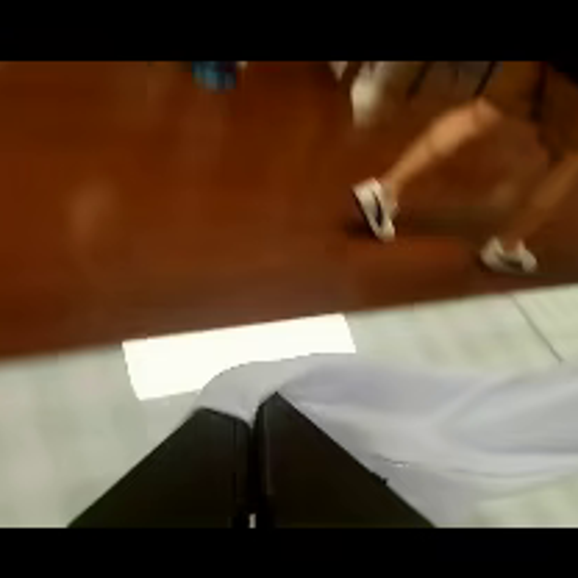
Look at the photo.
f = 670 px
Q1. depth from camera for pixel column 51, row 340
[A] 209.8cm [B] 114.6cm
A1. [B] 114.6cm

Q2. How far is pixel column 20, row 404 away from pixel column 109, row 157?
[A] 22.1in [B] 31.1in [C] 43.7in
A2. [C] 43.7in

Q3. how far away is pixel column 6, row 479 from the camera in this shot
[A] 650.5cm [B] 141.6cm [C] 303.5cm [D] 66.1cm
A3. [D] 66.1cm

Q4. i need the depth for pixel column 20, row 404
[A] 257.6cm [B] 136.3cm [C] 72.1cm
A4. [C] 72.1cm

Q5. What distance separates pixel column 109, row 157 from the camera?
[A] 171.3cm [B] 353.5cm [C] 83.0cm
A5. [A] 171.3cm

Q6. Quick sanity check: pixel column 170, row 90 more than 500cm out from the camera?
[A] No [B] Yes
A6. [A] No

